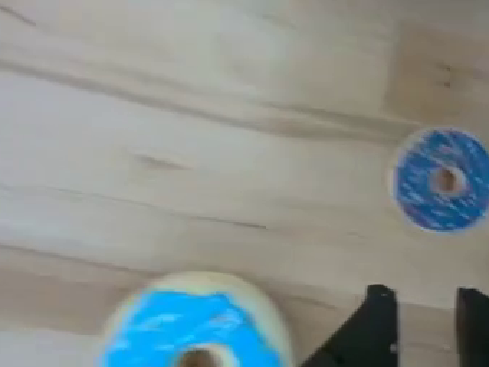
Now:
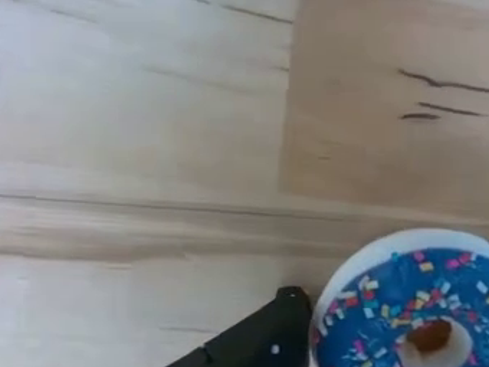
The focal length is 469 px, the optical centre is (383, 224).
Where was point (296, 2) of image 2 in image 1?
[396, 32]
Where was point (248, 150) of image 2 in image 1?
[370, 89]
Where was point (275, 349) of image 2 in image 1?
on the gripper
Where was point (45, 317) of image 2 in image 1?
[271, 157]
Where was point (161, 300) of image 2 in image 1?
[323, 154]
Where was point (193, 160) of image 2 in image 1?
[347, 91]
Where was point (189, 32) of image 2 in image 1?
[353, 40]
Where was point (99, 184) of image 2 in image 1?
[307, 98]
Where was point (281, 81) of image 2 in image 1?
[387, 62]
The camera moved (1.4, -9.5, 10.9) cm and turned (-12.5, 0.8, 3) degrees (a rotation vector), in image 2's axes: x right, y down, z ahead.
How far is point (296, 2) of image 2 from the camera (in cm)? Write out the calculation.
Same point in image 1: (396, 32)
Lens distortion: small
Without the rotation = (396, 32) rotated by (12.5, -0.8, -3) degrees = (376, -102)
Shift in y = -102 − 2 = -104 px
Pixels from centre = -102 − 224 = -326 px
Depth = (focal length × move down − pixels from centre × move ahead) / shift = (469 × (-9.5) − (-326) × 10.9) / (-104) = (-4455.5 − (-3553.4)) / (-104) = -902.1 / (-104) = 8.7 cm
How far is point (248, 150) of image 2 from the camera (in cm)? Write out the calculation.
Same point in image 1: (370, 89)
Lens distortion: small
Without the rotation = (370, 89) rotated by (12.5, -0.8, -3) degrees = (351, -30)
Shift in y = -30 − 150 = -180 px
Pixels from centre = -30 − 224 = -254 px
Depth = (focal length × move down − pixels from centre × move ahead) / shift = (469 × (-9.5) − (-254) × 10.9) / (-180) = (-4455.5 − (-2768.6)) / (-180) = -1686.9 / (-180) = 9.4 cm
